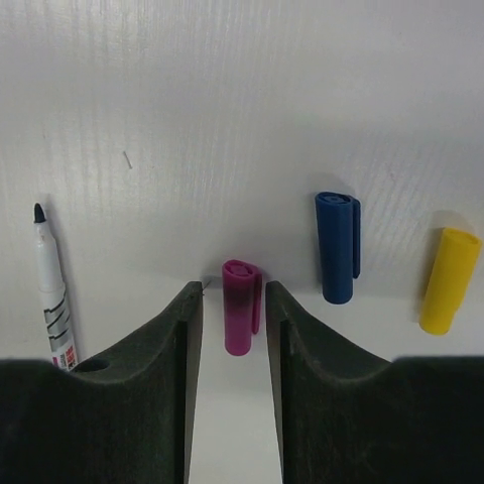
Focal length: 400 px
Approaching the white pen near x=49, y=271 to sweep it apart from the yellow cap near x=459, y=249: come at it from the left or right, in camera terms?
Right

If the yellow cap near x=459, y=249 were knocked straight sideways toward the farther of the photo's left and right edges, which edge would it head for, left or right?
Left

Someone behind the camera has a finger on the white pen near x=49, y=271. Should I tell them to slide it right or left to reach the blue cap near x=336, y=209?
Right

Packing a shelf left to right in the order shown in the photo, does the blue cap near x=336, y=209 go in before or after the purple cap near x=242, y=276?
After

